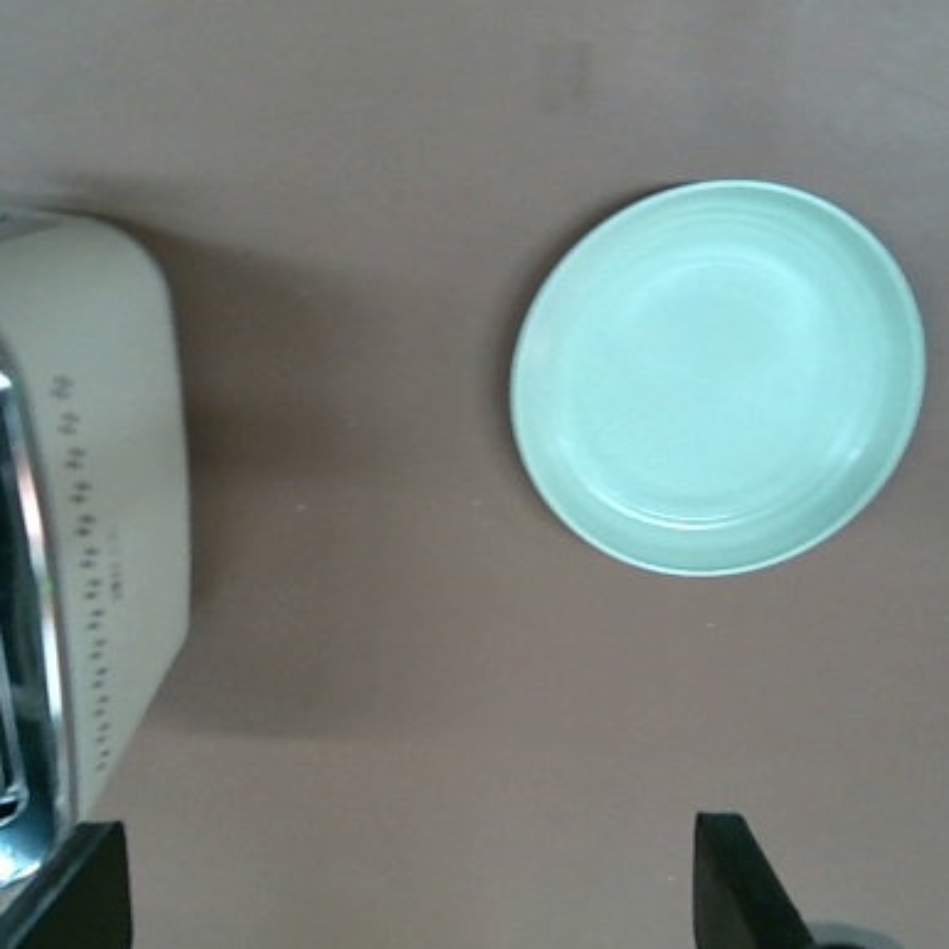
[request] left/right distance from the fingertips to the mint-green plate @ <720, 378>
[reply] right by 5.2 in
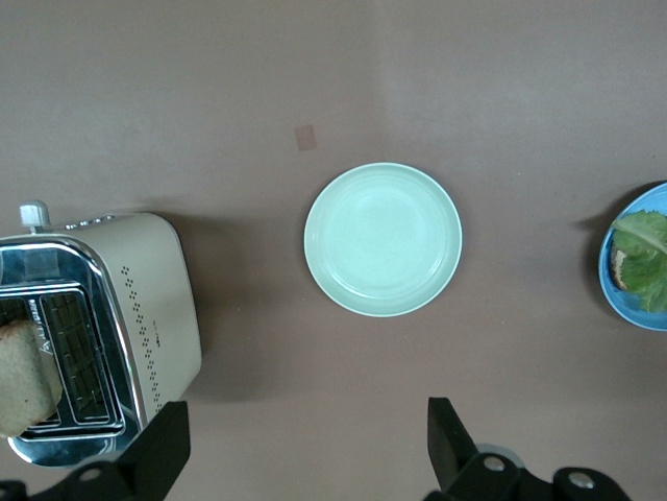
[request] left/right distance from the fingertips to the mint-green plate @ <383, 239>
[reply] right by 2.7 in
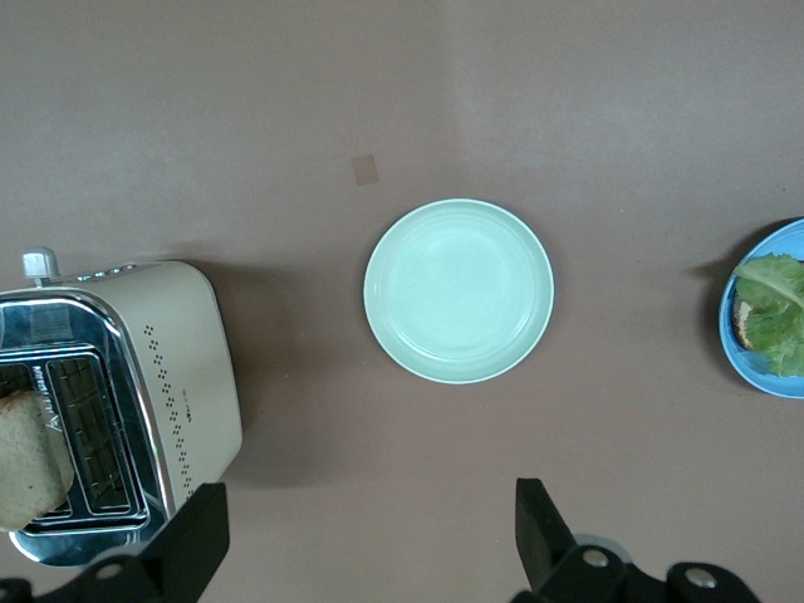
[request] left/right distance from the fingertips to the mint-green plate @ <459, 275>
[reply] right by 2.6 in
